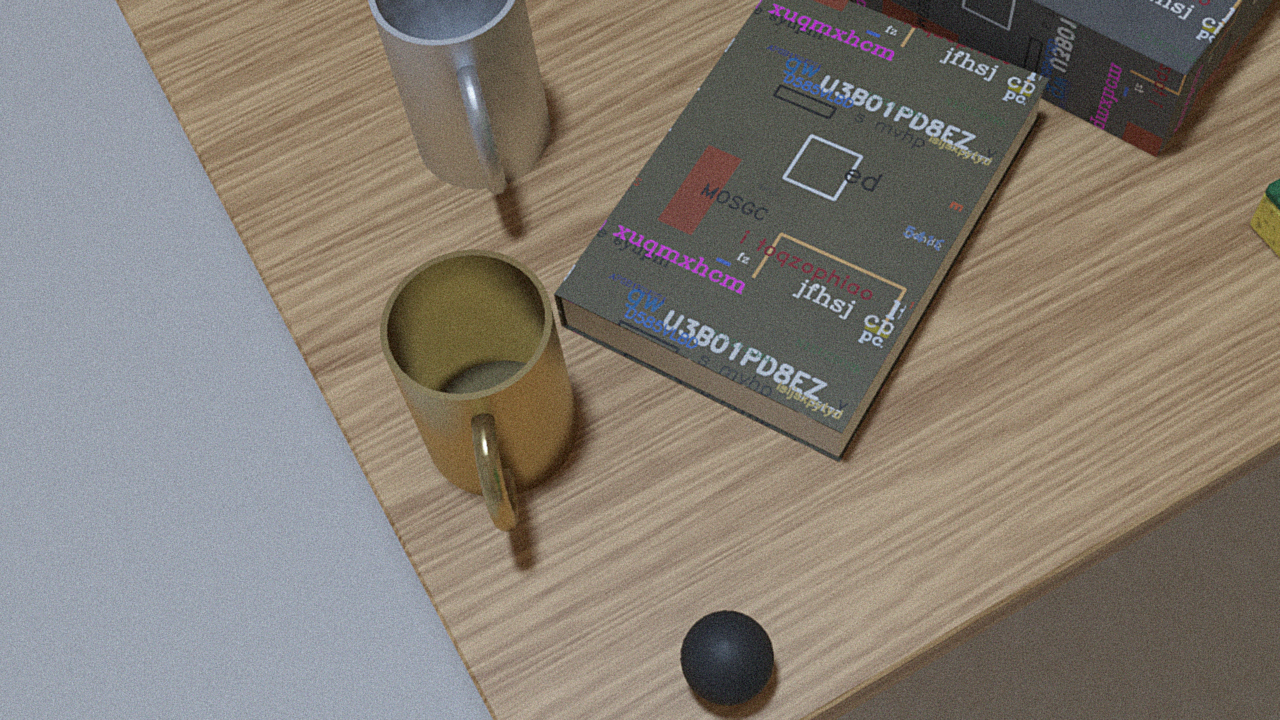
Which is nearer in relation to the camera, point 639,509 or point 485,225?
point 639,509

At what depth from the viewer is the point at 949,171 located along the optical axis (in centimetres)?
75.5

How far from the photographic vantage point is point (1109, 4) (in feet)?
2.47

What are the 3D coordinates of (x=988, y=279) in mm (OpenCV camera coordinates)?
(170, -39, 761)

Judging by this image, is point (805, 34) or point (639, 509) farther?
point (805, 34)

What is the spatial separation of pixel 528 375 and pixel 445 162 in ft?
0.63

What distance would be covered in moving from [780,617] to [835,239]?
182mm

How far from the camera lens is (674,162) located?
770 millimetres

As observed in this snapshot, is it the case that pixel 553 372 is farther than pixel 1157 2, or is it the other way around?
pixel 1157 2

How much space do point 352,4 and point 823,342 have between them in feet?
1.16

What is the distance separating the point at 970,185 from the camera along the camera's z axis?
0.75 meters

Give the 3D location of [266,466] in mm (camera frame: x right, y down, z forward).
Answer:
(-352, 100, 1465)

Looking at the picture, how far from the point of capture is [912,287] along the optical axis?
0.72 meters

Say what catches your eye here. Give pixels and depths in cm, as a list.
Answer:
- ball (727,657): 63.9 cm
- book (803,214): 74.9 cm

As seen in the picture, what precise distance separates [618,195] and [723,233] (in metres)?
0.08

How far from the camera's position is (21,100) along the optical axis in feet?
5.59

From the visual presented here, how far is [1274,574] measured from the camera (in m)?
1.34

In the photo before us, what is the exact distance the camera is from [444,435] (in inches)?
26.52
